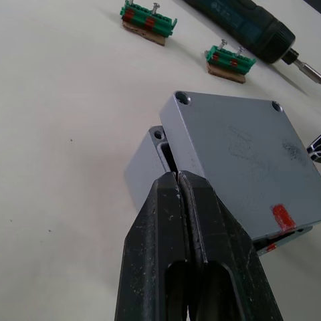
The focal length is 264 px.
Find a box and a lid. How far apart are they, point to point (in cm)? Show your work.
Box: pixel (146, 164), depth ~ 12.4 cm
Lid: pixel (245, 164), depth ~ 11.3 cm
Difference in the image plane ~ 4.3 cm
Depth difference = 12.4 - 11.3 = 1.1 cm
Distance = sqrt(difference in the image plane**2 + depth difference**2) = sqrt(4.3**2 + 1.1**2) = 4.4 cm
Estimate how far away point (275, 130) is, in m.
0.14
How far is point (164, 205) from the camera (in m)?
0.07
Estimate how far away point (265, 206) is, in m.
0.11
